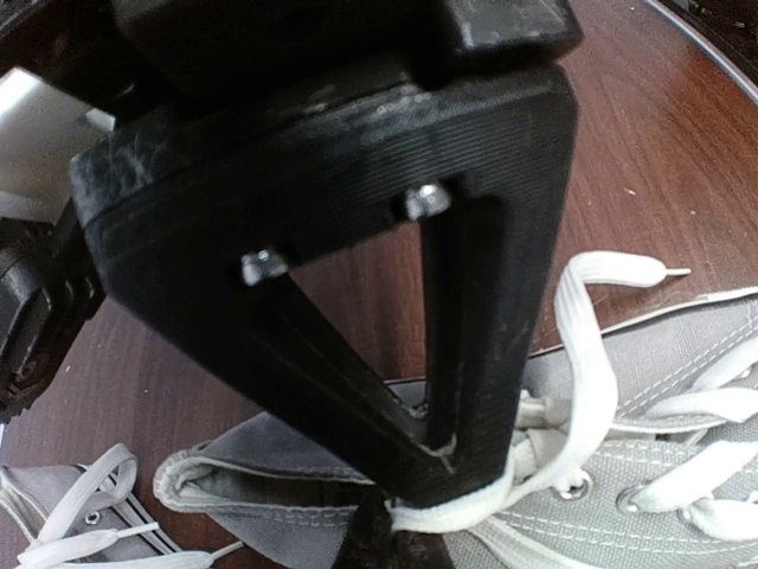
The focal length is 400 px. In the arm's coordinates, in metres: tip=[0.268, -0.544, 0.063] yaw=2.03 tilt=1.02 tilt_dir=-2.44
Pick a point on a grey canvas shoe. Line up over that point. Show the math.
Grey canvas shoe: at (633, 468)
Spot straight below the gripper: (440, 506)
Offset right in the picture ≈ 0.059 m
Offset up in the picture ≈ 0.001 m
Picture right, in the arm's axes = (cos(yaw), sin(yaw)) = (cos(2.03), sin(2.03)) = (-0.443, 0.896)
Picture up, in the arm's axes = (-sin(yaw), cos(yaw)) = (-0.896, -0.443)
Move = offset right * picture right + offset up * picture up = 0.059 * (-0.443, 0.896) + 0.001 * (-0.896, -0.443) = (-0.027, 0.052) m
Goal = tip + move = (0.268, -0.544) + (-0.027, 0.052) = (0.241, -0.492) m
Distance to move = sqrt((-0.027)^2 + 0.052^2) = 0.059 m
Lined up to begin with (within 0.02 m)? 0.059 >= 0.02, so no
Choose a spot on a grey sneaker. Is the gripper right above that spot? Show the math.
Grey sneaker: at (79, 515)
Spot straight below the gripper: (440, 506)
Offset right in the picture ≈ -0.141 m
Offset up in the picture ≈ -0.023 m
Picture right, in the arm's axes = (cos(yaw), sin(yaw)) = (cos(2.03), sin(2.03)) = (-0.443, 0.896)
Picture up, in the arm's axes = (-sin(yaw), cos(yaw)) = (-0.896, -0.443)
Move = offset right * picture right + offset up * picture up = -0.141 * (-0.443, 0.896) + (-0.023) * (-0.896, -0.443) = (0.083, -0.116) m
Goal = tip + move = (0.268, -0.544) + (0.083, -0.116) = (0.351, -0.660) m
Distance to move = sqrt(0.083^2 + (-0.116)^2) = 0.143 m
Lined up (within 0.02 m)? 0.143 >= 0.02, so no
